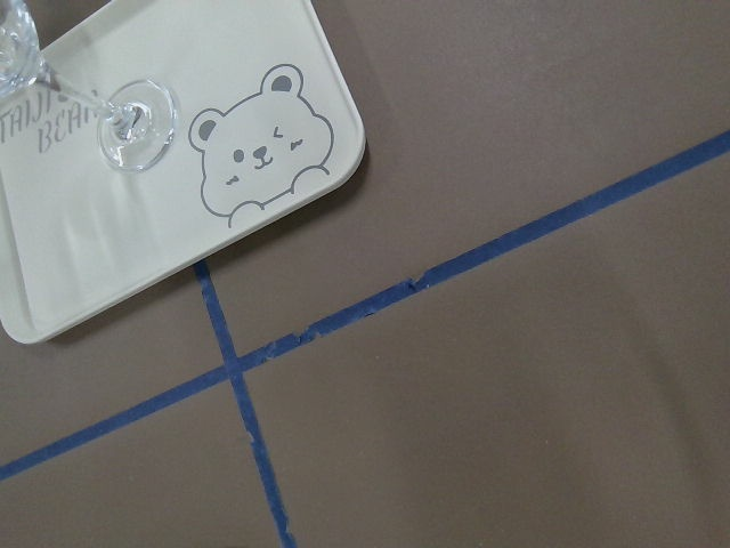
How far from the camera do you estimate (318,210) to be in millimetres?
338

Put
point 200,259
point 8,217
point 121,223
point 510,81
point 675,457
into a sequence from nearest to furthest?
point 675,457, point 510,81, point 200,259, point 121,223, point 8,217

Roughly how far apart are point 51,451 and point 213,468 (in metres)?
0.137

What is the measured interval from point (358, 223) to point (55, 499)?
29.3 cm

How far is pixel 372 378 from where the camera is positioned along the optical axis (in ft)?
1.026

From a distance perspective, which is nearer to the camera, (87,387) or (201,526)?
(201,526)

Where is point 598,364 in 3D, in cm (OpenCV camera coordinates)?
(12.1, 4.8, 27.6)

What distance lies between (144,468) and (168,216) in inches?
6.80

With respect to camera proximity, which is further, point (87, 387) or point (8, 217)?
point (8, 217)

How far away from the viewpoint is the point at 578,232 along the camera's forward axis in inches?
11.30

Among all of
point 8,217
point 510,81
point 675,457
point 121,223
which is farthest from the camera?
point 8,217

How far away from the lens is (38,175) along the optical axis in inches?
16.48

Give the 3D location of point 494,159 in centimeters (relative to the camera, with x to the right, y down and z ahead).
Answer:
(7.4, -6.6, 30.7)

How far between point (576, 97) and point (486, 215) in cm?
8.2

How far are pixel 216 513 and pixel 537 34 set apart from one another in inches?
13.83

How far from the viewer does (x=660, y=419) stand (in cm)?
26.3

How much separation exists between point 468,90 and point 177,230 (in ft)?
0.707

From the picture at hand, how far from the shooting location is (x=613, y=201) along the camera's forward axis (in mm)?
283

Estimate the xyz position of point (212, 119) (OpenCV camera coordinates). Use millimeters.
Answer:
(-109, -108, 373)

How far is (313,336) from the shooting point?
1.076ft

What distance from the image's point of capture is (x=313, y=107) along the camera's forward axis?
0.347m

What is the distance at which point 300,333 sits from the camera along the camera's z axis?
0.331 meters

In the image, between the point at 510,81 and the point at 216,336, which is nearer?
the point at 510,81
